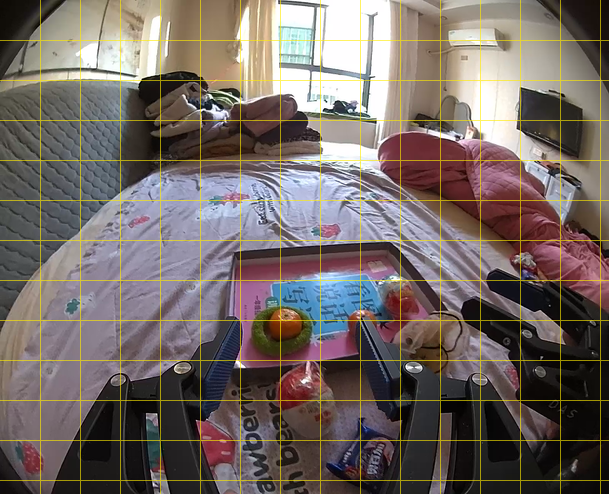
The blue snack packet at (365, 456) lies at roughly 15 cm from the camera.
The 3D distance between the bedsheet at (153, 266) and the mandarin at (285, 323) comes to 29 cm.
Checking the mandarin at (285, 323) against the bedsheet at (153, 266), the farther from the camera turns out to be the bedsheet.
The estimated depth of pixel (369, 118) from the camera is 256 cm.
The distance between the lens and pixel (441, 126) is 238 cm.
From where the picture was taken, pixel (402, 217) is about 60 cm away.
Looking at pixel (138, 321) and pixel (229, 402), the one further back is pixel (138, 321).
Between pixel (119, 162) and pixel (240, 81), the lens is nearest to pixel (119, 162).
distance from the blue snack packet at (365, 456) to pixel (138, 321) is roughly 33 cm
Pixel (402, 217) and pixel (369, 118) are 268 cm apart.
